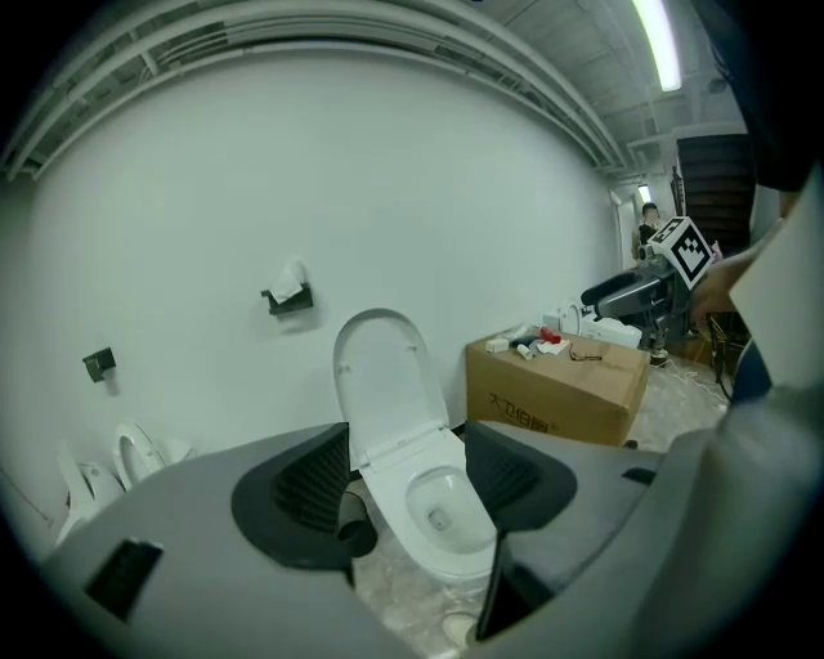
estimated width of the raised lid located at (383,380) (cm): 36.9
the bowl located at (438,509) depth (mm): 643
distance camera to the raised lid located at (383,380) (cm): 69.5
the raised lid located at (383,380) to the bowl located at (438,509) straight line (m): 0.610
